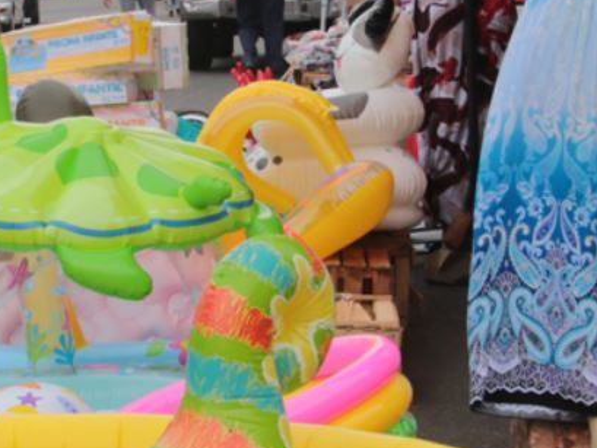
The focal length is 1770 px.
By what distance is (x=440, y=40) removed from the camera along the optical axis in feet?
26.1

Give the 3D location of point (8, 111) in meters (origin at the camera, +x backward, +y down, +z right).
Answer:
(-5.35, -0.34, -0.89)

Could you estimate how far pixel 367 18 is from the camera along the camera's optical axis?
749 centimetres

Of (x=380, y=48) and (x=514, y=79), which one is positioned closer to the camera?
(x=514, y=79)

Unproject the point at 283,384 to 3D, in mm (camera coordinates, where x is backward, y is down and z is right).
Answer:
(-3174, 286, -27)

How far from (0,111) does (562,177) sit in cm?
168

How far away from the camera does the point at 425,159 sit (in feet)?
26.6

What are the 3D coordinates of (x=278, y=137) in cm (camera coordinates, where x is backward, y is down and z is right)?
(-677, -33, -8)

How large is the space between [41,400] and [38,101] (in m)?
1.90

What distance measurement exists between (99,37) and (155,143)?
2.67 meters

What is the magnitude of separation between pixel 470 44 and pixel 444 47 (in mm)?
741

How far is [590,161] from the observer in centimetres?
492

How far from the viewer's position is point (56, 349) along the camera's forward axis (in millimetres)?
5162

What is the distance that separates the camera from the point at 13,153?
187 inches

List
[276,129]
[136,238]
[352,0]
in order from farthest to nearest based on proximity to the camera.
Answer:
[352,0] → [276,129] → [136,238]

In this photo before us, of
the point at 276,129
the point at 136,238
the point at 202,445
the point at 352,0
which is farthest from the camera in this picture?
the point at 352,0

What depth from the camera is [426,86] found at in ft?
26.4

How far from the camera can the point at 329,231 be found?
6.43 metres

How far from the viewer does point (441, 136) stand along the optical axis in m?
7.97

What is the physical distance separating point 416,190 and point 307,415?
280 centimetres

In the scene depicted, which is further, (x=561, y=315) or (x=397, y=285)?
(x=397, y=285)

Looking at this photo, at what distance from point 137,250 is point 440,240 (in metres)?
4.11

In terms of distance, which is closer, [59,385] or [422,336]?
[59,385]
